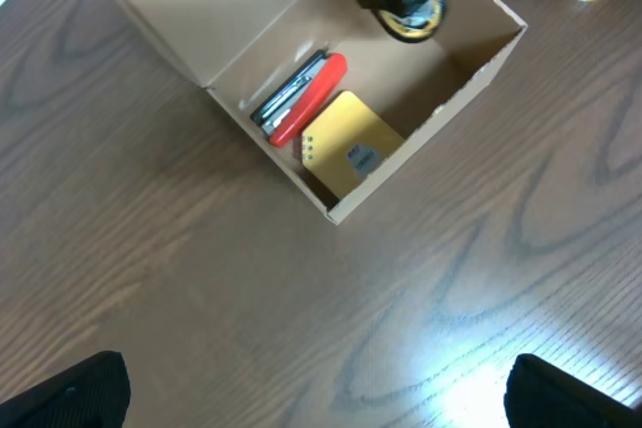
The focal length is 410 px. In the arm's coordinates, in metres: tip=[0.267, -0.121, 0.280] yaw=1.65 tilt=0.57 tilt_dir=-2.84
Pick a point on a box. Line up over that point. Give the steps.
Box: pixel (238, 43)
Where the gripper would land: (355, 296)
Gap right in the picture ≈ -0.083 m
Gap up in the picture ≈ 0.191 m
Picture right, in the arm's axes = (cos(yaw), sin(yaw)) = (cos(1.65), sin(1.65)) = (-0.079, 0.997)
Picture up, in the arm's axes = (-sin(yaw), cos(yaw)) = (-0.997, -0.079)
Move = gap right × picture right + gap up × picture up = -0.083 × (-0.079, 0.997) + 0.191 × (-0.997, -0.079) = (-0.184, -0.098) m
New position = tip + move = (0.267, -0.121) + (-0.184, -0.098) = (0.083, -0.219) m
Length of the move = √((-0.184)² + (-0.098)²) = 0.208 m
Lined up to begin with (within 0.02 m)? 0.208 ≥ 0.02, so no
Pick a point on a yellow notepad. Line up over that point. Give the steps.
Yellow notepad: pixel (351, 140)
Where the gripper would land: (355, 296)
Gap right in the picture ≈ -0.004 m
Gap up in the picture ≈ 0.143 m
Picture right, in the arm's axes = (cos(yaw), sin(yaw)) = (cos(1.65), sin(1.65)) = (-0.079, 0.997)
Picture up, in the arm's axes = (-sin(yaw), cos(yaw)) = (-0.997, -0.079)
Move = gap right × picture right + gap up × picture up = -0.004 × (-0.079, 0.997) + 0.143 × (-0.997, -0.079) = (-0.142, -0.015) m
New position = tip + move = (0.267, -0.121) + (-0.142, -0.015) = (0.125, -0.136) m
Length of the move = √((-0.142)² + (-0.015)²) = 0.143 m
Lined up to begin with (within 0.02 m)? 0.143 ≥ 0.02, so no
